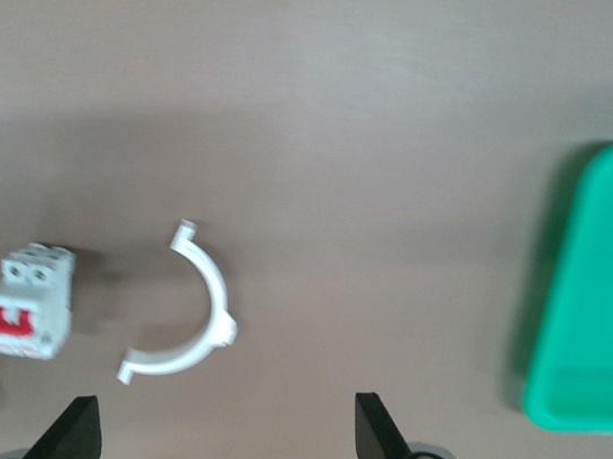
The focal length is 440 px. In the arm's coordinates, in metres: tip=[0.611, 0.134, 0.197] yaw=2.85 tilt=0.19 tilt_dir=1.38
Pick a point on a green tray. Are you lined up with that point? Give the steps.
Green tray: pixel (569, 385)
Spot straight below the gripper: (235, 243)
Gap right in the image ≈ 0.319 m
Gap up in the image ≈ -0.149 m
Image right, in the arm's axes = (cos(yaw), sin(yaw)) = (cos(2.85), sin(2.85)) = (-0.958, 0.287)
Image up, in the arm's axes = (-sin(yaw), cos(yaw)) = (-0.287, -0.958)
Move = gap right × image right + gap up × image up = 0.319 × (-0.958, 0.287) + (-0.149) × (-0.287, -0.958) = (-0.263, 0.234) m
Goal = tip + move = (0.611, 0.134) + (-0.263, 0.234) = (0.348, 0.368) m
Length of the move = √((-0.263)² + 0.234²) = 0.352 m
Lined up (within 0.02 m)? 0.352 ≥ 0.02, so no
